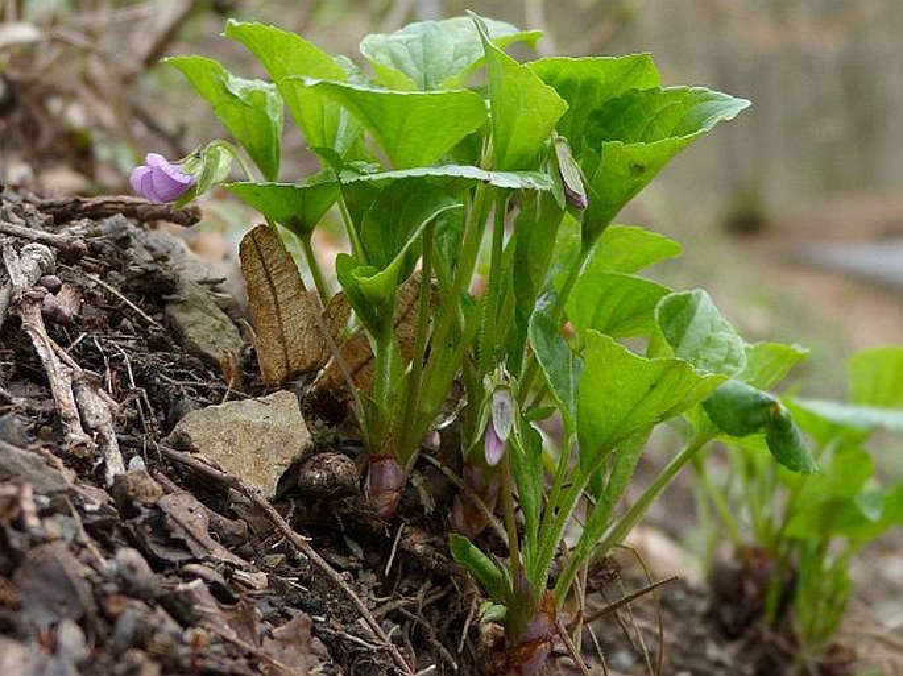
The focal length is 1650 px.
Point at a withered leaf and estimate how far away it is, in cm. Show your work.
Position in the image: (285, 309)
Edges: (256, 227), (306, 372)
Apparent span = sqrt((306 - 256)^2 + (372 - 227)^2) = 153 px
True span ≈ 3.2 cm
Distance = focal length * true span / apparent span = 1650 * 3.2 / 153 = 34.5 cm
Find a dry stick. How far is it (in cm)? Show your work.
Position in the image: (115, 208)
Edges: (25, 199), (202, 215)
Apparent span = sqrt((202 - 25)^2 + (215 - 199)^2) = 178 px
True span ≈ 4.1 cm
Distance = focal length * true span / apparent span = 1650 * 4.1 / 178 = 38.0 cm
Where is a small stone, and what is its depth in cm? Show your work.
Position in the image: (248, 438)
Edges: (170, 435), (311, 439)
Apparent span = sqrt((311 - 170)^2 + (439 - 435)^2) = 141 px
True span ≈ 2.8 cm
Distance = focal length * true span / apparent span = 1650 * 2.8 / 141 = 32.8 cm
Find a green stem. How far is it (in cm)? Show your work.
Position in the image: (418, 345)
Edges: (405, 467), (431, 222)
Apparent span = sqrt((431 - 405)^2 + (467 - 222)^2) = 246 px
True span ≈ 4.9 cm
Distance = focal length * true span / apparent span = 1650 * 4.9 / 246 = 32.9 cm
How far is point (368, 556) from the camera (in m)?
0.336
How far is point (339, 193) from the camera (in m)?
0.325
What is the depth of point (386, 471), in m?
0.329
